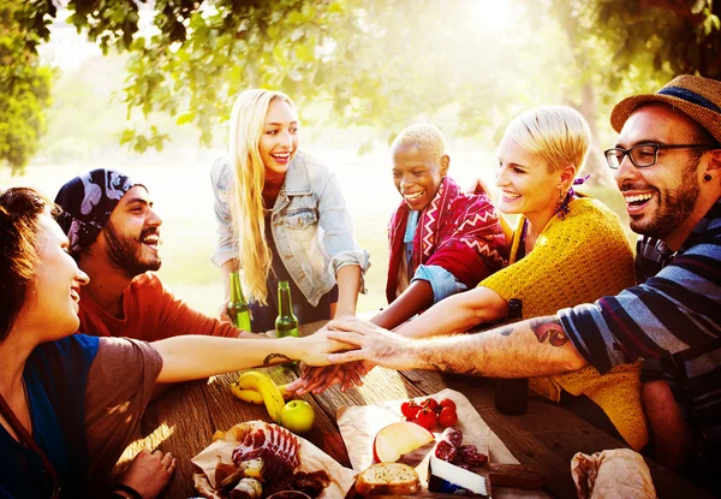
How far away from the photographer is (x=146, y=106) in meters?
5.17

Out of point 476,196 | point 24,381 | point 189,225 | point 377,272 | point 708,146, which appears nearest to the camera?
point 24,381

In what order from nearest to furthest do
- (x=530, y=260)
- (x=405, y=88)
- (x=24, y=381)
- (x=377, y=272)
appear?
1. (x=24, y=381)
2. (x=530, y=260)
3. (x=405, y=88)
4. (x=377, y=272)

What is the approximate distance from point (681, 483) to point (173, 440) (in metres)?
1.76

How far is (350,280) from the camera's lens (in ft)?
11.7

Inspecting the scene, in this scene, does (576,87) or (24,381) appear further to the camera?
(576,87)

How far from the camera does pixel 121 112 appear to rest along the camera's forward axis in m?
34.2

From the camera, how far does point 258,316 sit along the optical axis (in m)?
4.00

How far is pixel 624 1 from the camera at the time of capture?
448cm

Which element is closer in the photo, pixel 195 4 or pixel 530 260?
pixel 530 260

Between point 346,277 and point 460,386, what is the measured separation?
1333 mm

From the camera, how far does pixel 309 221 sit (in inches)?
154

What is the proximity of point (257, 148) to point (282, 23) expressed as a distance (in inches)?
60.1

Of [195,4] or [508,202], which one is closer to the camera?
[508,202]

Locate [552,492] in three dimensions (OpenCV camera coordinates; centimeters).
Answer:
(61, 77, 171)

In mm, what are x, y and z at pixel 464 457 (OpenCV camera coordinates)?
(349, 697, 1815)

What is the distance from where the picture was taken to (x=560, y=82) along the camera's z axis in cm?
1580

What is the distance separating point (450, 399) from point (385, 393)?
35cm

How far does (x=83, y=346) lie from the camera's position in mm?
1892

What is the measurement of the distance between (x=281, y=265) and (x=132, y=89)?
249cm

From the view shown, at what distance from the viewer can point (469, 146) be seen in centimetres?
3531

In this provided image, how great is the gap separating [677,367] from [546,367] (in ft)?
2.61

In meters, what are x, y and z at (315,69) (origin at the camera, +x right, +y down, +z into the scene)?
(-0.52, -2.10, 6.30)
